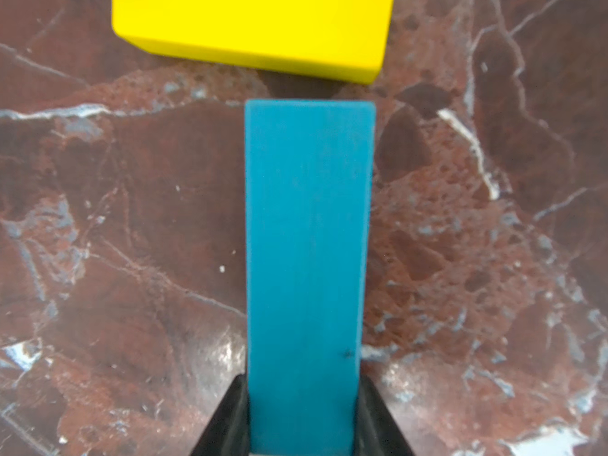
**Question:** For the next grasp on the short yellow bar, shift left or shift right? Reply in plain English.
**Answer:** In the photo, the short yellow bar is found to the left of the gripper.

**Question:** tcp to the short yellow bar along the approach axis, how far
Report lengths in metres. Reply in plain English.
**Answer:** Moving straight along its axis, the tool tip reaches the level of the short yellow bar after 0.013m.

